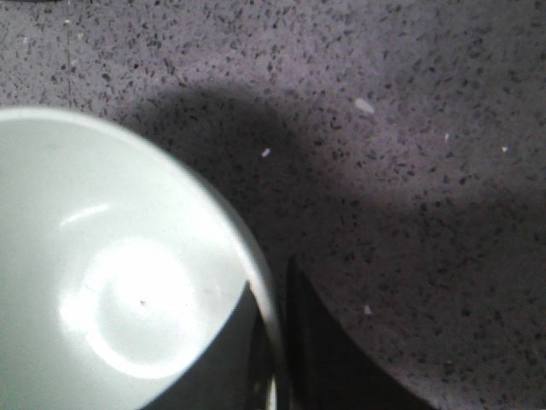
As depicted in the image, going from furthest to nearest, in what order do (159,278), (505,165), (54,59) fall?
(54,59) > (159,278) > (505,165)

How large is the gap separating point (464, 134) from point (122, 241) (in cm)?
12.2

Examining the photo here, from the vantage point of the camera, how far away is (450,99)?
0.430 ft

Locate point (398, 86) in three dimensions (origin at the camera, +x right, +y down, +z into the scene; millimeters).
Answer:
(40, -35, 136)

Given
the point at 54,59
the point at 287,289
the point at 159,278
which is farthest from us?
the point at 54,59

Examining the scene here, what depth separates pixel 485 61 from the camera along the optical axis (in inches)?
5.04

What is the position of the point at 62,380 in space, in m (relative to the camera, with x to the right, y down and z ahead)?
(-0.077, 0.066, 0.152)

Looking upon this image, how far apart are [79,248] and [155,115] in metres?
0.057

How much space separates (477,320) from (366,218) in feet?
0.149

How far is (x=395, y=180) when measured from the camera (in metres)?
0.137

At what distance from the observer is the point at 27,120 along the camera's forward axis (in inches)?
4.32

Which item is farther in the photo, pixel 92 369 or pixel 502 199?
pixel 92 369

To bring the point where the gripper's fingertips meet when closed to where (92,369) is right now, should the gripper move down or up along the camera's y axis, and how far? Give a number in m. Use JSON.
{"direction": "down", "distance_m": 0.032}

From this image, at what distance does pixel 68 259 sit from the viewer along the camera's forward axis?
0.154 meters

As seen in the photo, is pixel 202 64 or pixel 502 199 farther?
pixel 202 64

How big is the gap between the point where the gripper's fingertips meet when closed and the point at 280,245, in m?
0.035

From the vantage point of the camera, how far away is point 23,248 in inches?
5.77

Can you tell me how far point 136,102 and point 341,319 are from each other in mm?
114

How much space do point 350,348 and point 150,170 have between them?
8.4cm

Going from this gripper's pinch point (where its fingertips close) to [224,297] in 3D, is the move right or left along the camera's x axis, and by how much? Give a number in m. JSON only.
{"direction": "left", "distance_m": 0.018}

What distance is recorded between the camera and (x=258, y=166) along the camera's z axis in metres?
0.151

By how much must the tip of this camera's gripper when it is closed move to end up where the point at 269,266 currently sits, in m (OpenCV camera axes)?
(-0.003, -0.006, 0.032)

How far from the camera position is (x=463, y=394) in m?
0.131

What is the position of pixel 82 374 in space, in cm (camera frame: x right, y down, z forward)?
(-7.1, 6.5, 15.4)

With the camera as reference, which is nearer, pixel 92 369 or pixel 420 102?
pixel 420 102

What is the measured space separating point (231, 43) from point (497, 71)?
0.293ft

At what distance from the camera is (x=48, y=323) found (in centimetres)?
15.4
